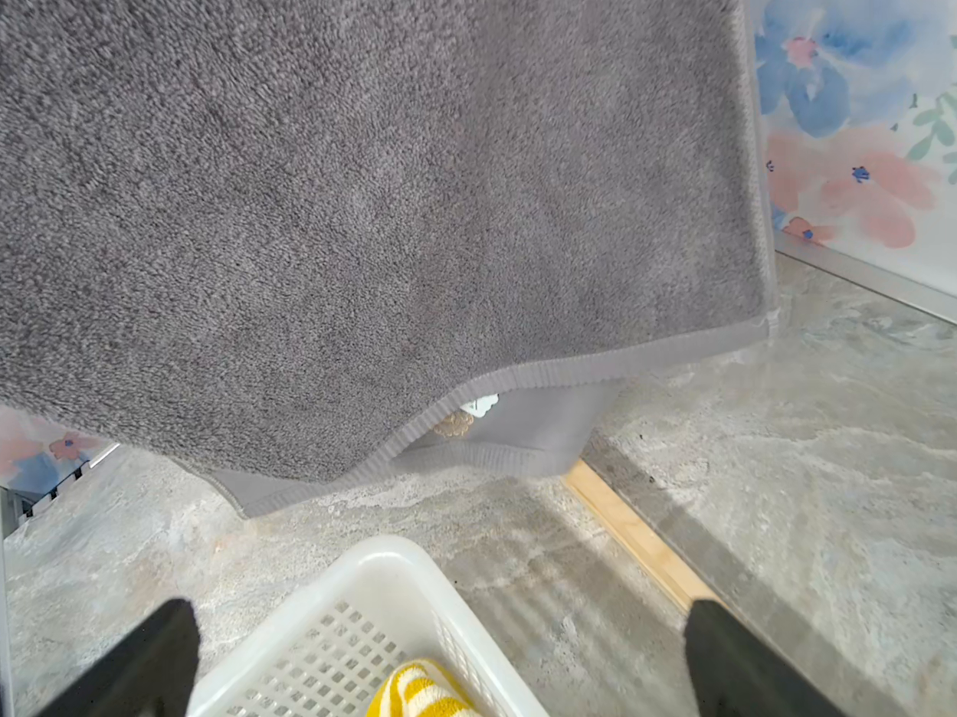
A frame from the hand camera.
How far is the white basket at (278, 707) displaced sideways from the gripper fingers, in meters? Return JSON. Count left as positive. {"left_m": 0.097}
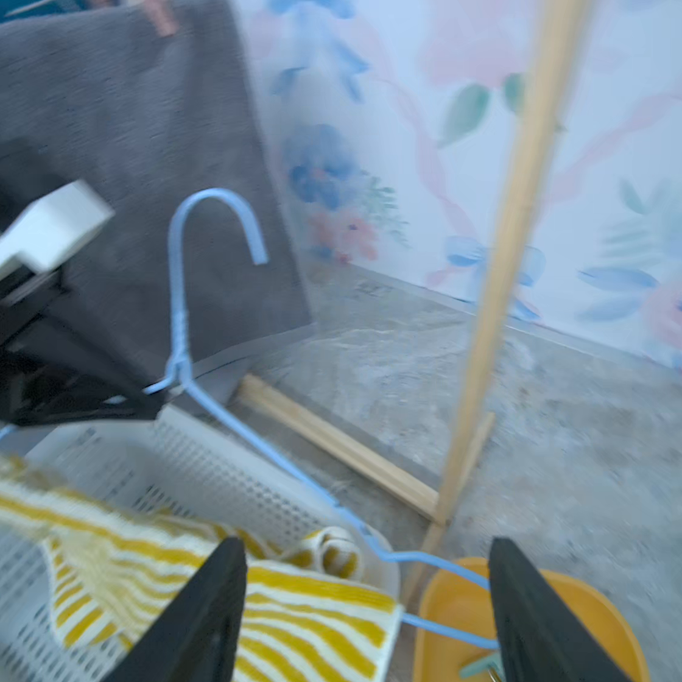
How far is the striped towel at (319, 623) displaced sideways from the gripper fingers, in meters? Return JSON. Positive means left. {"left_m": 0.031}
